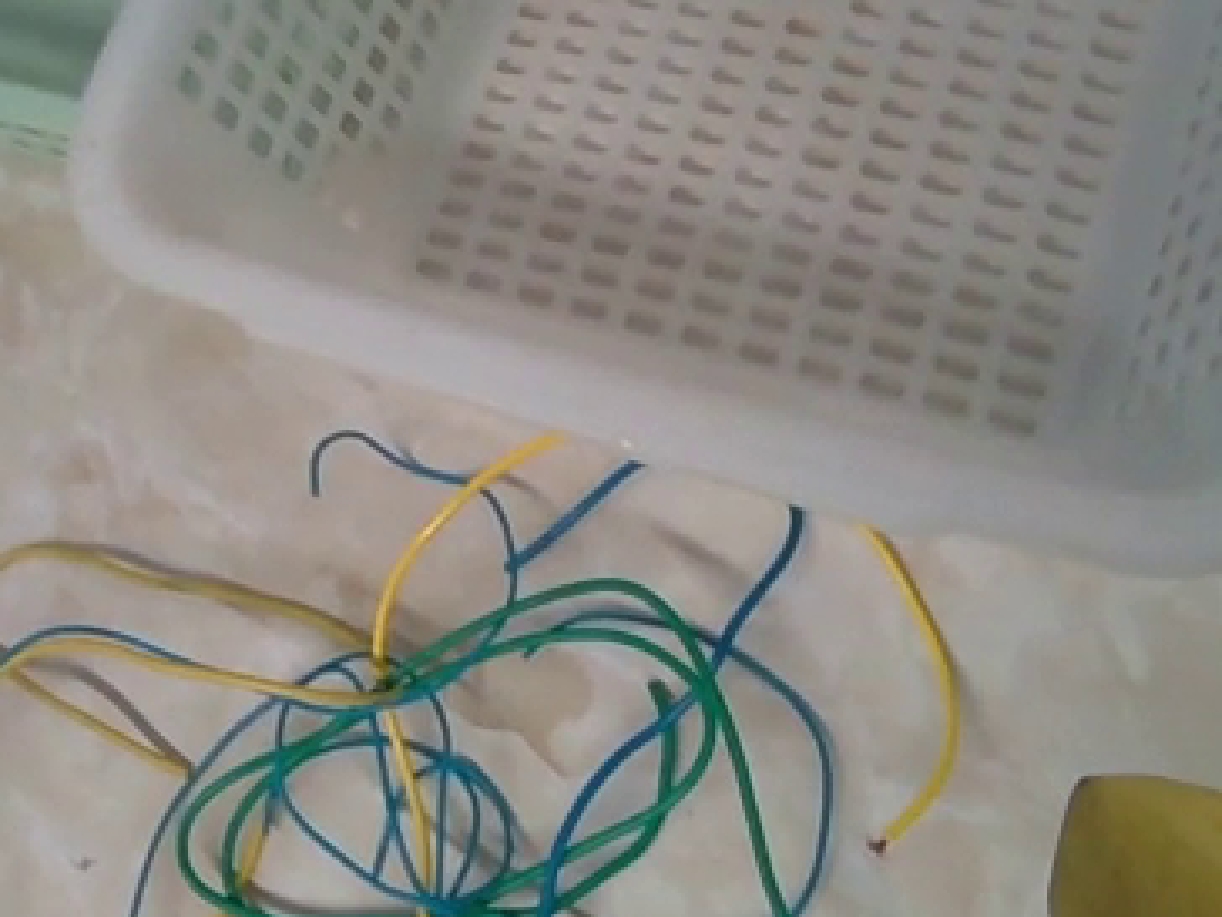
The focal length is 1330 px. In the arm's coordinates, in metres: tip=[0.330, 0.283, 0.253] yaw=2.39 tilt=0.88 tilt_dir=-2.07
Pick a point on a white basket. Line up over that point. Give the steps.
White basket: at (203, 196)
Spot straight below the gripper: (764, 873)
Offset right in the image ≈ -0.112 m
Offset up in the image ≈ 0.150 m
Image right, in the arm's axes = (cos(yaw), sin(yaw)) = (cos(2.39), sin(2.39)) = (-0.731, 0.683)
Image up, in the arm's axes = (-sin(yaw), cos(yaw)) = (-0.683, -0.731)
Move = offset right × image right + offset up × image up = -0.112 × (-0.731, 0.683) + 0.150 × (-0.683, -0.731) = (-0.021, -0.186) m
Goal = tip + move = (0.330, 0.283) + (-0.021, -0.186) = (0.309, 0.097) m
Length of the move = √((-0.021)² + (-0.186)²) = 0.187 m
Already lined up (within 0.02 m)? 0.187 ≥ 0.02, so no
